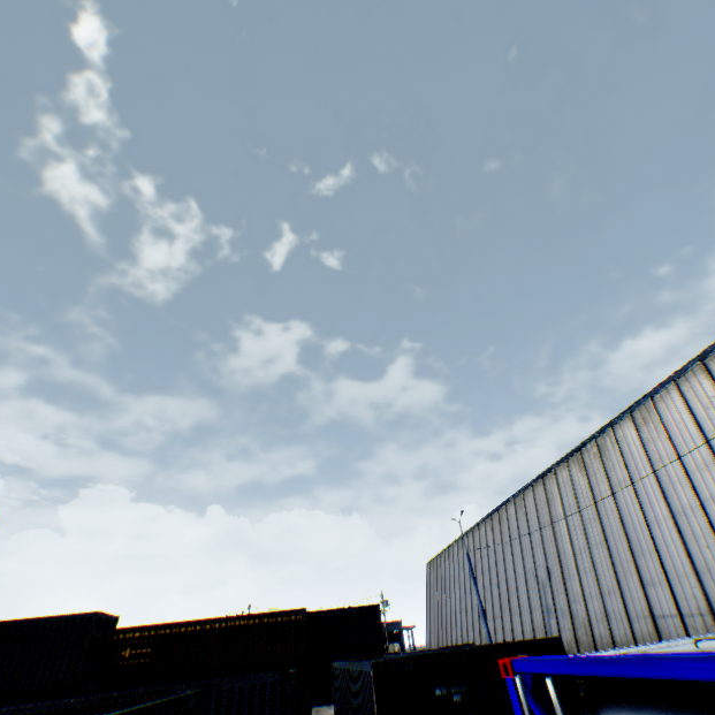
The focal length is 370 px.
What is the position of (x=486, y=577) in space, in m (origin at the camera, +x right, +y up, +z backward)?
(10.98, -18.65, -31.15)

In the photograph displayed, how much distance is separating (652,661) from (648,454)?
1998 centimetres

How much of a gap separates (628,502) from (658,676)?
20773 mm

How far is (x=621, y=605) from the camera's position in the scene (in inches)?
686

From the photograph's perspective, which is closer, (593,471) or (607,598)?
(607,598)

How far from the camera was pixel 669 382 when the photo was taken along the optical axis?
18.0 metres

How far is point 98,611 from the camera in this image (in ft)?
56.7

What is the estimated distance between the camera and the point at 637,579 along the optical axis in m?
16.7

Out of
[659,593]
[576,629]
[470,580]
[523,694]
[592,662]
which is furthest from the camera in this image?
[470,580]

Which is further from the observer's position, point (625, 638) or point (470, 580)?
point (470, 580)

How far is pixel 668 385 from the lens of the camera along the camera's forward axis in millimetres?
17090

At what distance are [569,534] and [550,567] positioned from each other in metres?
2.89

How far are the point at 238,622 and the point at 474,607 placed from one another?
2038 centimetres

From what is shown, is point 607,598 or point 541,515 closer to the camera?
point 607,598

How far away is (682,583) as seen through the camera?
1478 cm

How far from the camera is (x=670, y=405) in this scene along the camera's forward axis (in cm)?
1678

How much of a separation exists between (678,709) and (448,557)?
145ft

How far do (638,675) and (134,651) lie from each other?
98.6 ft

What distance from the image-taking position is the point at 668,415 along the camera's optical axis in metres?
16.8

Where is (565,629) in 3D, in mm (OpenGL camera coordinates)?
(11817, -15368, -20759)

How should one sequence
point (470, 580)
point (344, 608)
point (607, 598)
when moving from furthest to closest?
1. point (470, 580)
2. point (344, 608)
3. point (607, 598)

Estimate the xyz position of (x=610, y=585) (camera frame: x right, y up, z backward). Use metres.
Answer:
(12.61, -11.33, -18.23)

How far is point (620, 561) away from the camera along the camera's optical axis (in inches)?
707
